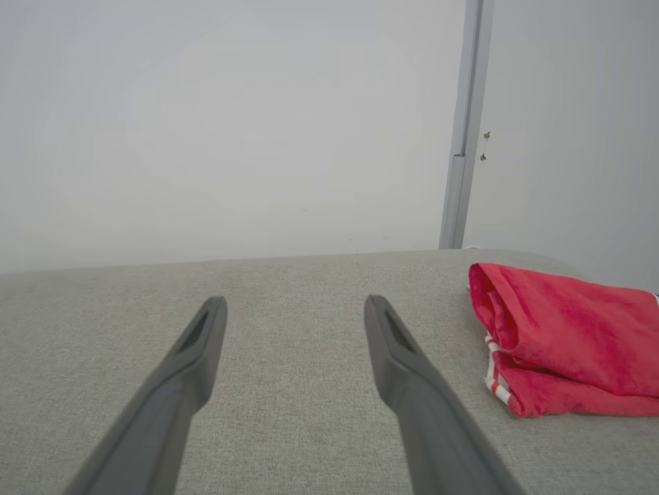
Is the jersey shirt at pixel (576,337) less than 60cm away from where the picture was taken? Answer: Yes.
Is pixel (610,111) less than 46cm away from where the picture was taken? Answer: No.
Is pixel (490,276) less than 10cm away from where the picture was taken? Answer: No.
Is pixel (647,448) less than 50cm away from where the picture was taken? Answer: Yes.
